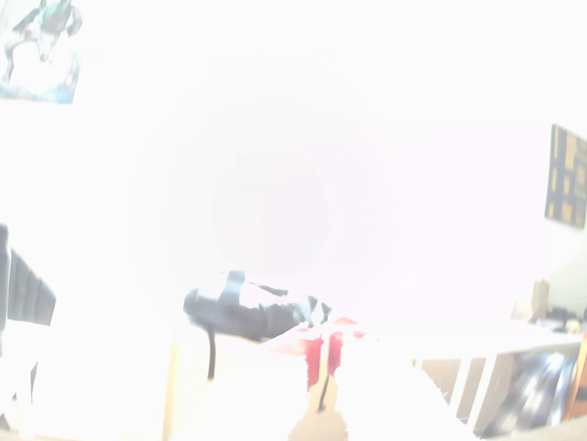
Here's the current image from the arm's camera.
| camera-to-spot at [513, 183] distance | 1.86 meters |
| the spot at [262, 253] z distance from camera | 1.74 meters |
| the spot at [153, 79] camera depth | 1.70 meters |
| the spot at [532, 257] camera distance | 1.86 meters |
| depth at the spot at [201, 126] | 1.72 meters |
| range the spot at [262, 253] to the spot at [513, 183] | 1.04 meters |
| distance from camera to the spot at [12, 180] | 1.56 meters |
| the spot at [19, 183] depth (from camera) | 1.57 meters |
